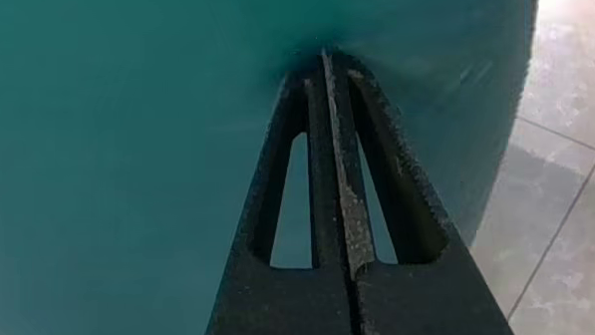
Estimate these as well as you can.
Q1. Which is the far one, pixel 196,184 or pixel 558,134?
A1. pixel 558,134

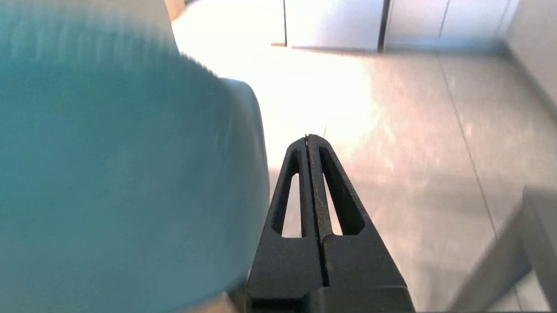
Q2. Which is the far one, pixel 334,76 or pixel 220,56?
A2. pixel 220,56

